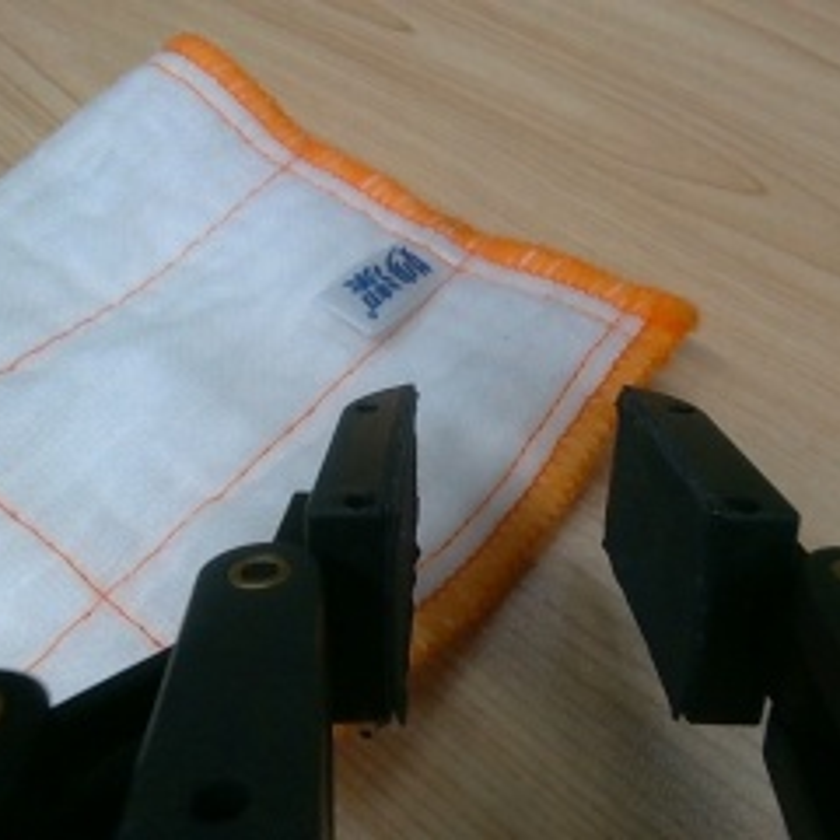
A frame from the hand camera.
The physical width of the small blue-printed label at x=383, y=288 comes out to 13 mm.
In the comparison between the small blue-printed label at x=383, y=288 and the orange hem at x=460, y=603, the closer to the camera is the orange hem.
